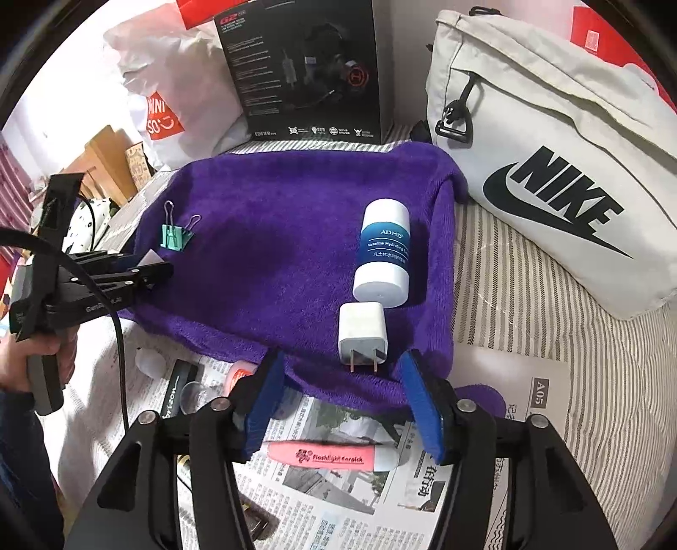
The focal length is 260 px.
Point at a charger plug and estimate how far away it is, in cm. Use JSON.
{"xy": [363, 332], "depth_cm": 13.9}
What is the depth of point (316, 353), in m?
0.168
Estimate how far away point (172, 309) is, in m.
0.201
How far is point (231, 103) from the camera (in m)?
0.294
